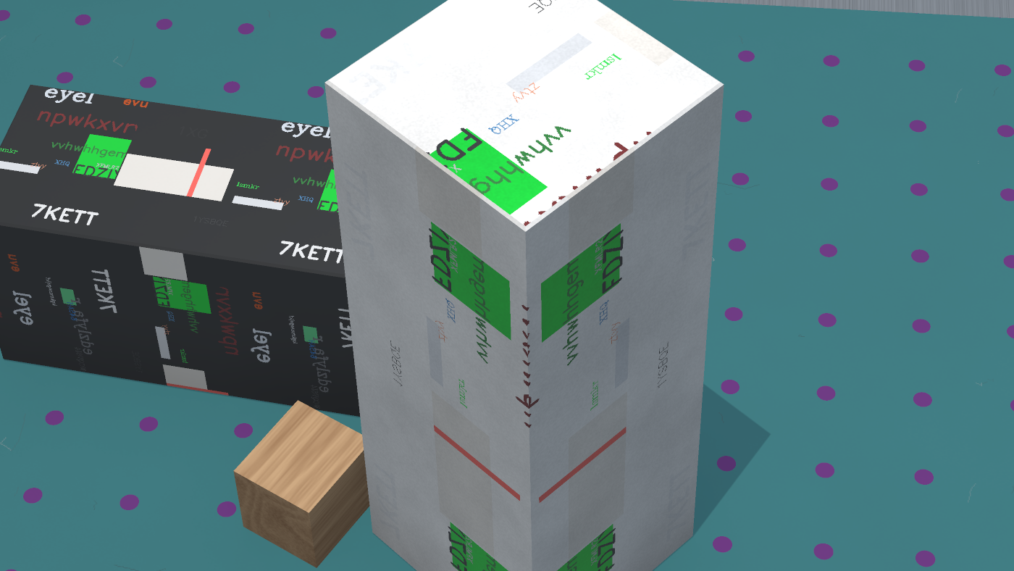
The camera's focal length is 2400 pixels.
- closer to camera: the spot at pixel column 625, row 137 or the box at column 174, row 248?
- The spot at pixel column 625, row 137
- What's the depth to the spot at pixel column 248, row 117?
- 816 millimetres
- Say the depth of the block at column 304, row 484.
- 768 millimetres
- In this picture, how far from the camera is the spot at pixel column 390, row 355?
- 702 millimetres
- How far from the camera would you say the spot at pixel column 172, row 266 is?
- 784 millimetres
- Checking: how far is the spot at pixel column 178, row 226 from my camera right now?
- 784 millimetres
